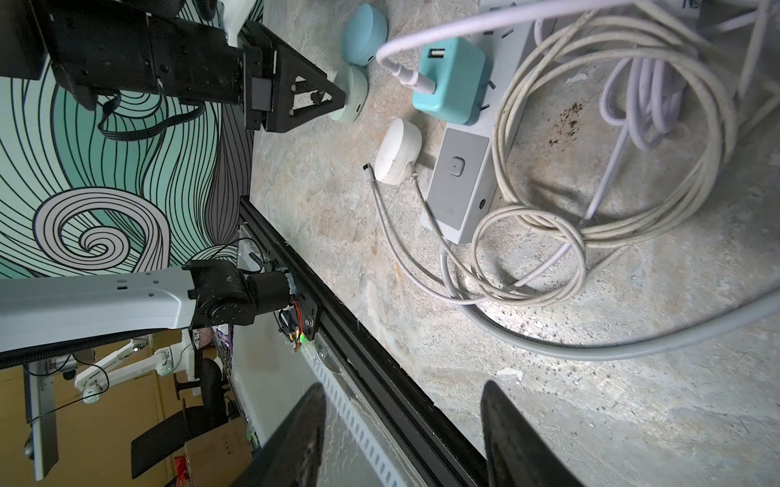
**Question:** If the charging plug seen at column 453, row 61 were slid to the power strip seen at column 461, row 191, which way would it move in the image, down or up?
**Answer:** down

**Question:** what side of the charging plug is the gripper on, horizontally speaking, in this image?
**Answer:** left

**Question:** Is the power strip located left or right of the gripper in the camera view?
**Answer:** right

